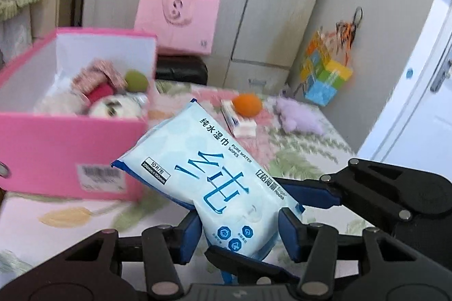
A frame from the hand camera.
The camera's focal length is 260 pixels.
If this photo were rotated 180 degrees, would the purple plush toy end up left of centre?
A) yes
B) no
A) yes
Which side of the frame should the arm head for if it wants to avoid the purple plush toy: right or left?
A) left
B) right
A) left
